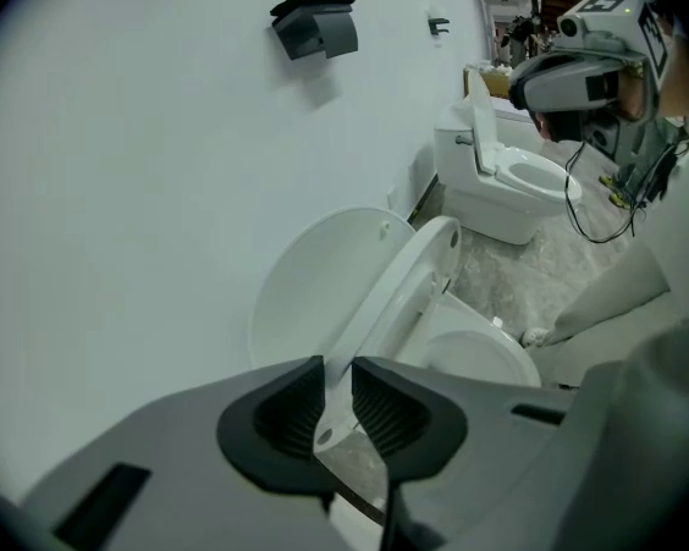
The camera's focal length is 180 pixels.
The real-world distance between pixel (312, 320) and pixel (491, 353) is approximately 49.6 cm.
In camera coordinates, pixel (491, 353) has a depth of 40.4 cm.
Pixel (312, 320) appears at a camera distance of 22.6 cm.
In this image, the depth of the bowl seen at (477, 359) is roughly 46.2 cm.
From the bowl seen at (477, 359) to pixel (499, 207) it is 78.5 cm.
